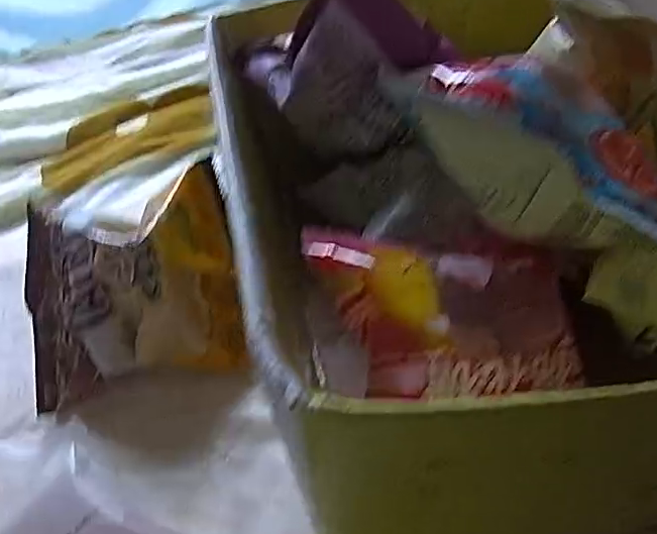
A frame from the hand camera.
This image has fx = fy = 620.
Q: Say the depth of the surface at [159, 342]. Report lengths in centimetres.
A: About 29.1 cm.
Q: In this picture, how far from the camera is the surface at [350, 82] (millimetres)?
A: About 295 mm.
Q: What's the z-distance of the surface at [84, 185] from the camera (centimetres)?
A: About 78.1 cm.
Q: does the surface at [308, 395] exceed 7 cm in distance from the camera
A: Yes.
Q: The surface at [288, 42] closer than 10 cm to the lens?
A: No.
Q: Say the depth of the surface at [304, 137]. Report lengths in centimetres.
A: About 32.8 cm.
